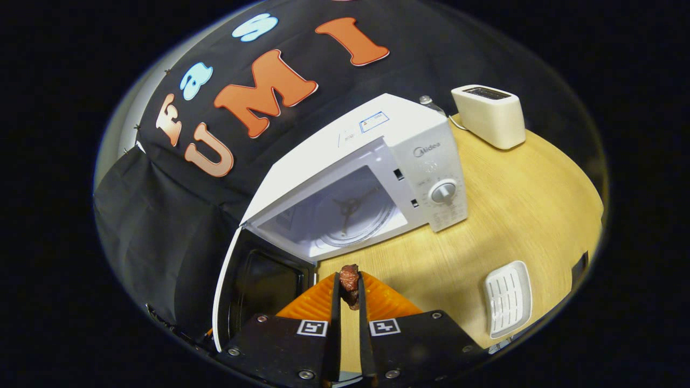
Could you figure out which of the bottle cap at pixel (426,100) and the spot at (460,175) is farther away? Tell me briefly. My answer is the bottle cap at pixel (426,100).
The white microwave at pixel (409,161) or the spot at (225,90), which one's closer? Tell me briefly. Closer: the white microwave at pixel (409,161)
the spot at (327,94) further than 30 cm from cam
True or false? true
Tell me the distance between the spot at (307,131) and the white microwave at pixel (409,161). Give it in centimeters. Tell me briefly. 55.3 cm or so.
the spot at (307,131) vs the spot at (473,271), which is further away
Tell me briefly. The spot at (307,131) is farther.
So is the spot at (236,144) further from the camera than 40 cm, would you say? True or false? true
